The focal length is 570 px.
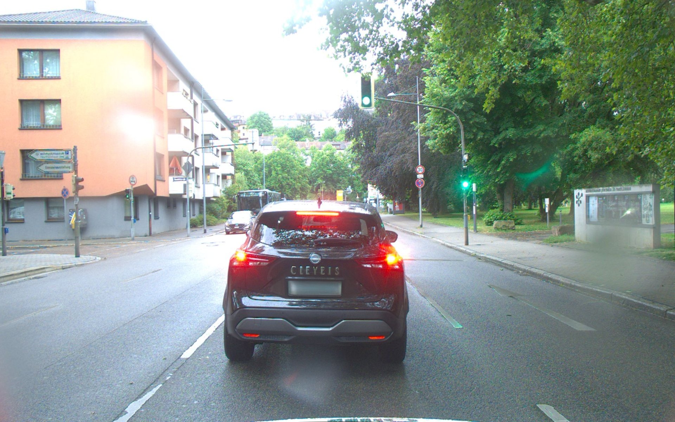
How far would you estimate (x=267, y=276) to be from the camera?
511 centimetres

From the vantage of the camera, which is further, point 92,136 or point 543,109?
point 543,109

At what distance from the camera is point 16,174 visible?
32793 millimetres

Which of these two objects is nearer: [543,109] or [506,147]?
[506,147]

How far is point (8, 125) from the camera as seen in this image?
32790mm

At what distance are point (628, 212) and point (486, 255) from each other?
444 cm

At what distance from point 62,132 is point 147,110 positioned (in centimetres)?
495

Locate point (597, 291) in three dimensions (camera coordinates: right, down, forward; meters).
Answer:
(4.82, 1.52, 10.77)

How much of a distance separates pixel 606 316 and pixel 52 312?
861 cm

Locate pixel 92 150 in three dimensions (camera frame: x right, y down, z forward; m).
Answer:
(-14.64, -3.18, 33.15)

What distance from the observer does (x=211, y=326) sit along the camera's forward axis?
7.48m

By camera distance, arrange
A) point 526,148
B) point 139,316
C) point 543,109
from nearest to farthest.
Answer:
1. point 139,316
2. point 526,148
3. point 543,109

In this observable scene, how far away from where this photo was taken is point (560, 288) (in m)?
11.5

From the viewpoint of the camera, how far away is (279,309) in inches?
203

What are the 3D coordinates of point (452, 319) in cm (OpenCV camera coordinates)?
(156, 151, 806)

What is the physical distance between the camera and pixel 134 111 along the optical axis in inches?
1311

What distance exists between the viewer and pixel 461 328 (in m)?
7.53

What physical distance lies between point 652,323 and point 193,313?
6580 mm

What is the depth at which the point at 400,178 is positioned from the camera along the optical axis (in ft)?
189

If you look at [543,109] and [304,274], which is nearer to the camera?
[304,274]

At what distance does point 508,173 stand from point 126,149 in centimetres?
2243

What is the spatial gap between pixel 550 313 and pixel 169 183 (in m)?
34.0

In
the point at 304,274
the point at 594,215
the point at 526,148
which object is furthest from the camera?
the point at 526,148
